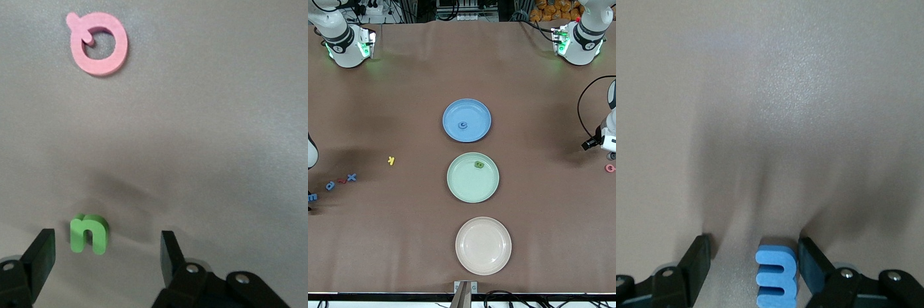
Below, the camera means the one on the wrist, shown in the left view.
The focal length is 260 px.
gap between jaw tips and the pink letter at [100, 42]?
About 12.6cm

